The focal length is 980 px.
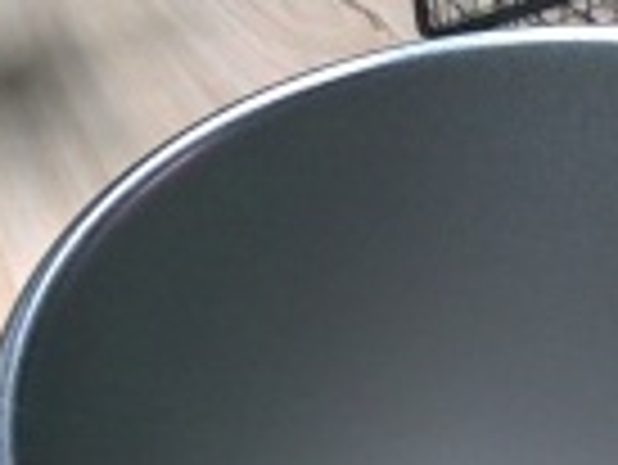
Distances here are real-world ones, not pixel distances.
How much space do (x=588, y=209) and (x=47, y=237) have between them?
0.763ft

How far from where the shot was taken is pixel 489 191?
0.358 ft

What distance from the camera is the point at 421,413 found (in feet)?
0.381

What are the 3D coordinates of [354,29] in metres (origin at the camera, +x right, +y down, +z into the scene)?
(0.019, -0.078, 0.392)

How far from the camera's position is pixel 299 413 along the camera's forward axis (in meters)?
0.104

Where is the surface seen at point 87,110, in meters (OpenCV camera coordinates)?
(-0.078, -0.043, 0.378)

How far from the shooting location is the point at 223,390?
0.315ft

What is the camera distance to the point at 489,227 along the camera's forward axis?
11.1cm

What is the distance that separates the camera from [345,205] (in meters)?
0.103

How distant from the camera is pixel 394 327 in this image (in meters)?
0.111

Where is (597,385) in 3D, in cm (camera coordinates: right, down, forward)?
(3.6, 1.9, 11.6)

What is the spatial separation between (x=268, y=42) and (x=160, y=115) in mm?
60

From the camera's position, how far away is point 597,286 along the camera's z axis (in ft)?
0.367

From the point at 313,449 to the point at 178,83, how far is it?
0.956 feet

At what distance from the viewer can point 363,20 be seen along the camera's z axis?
0.398 meters
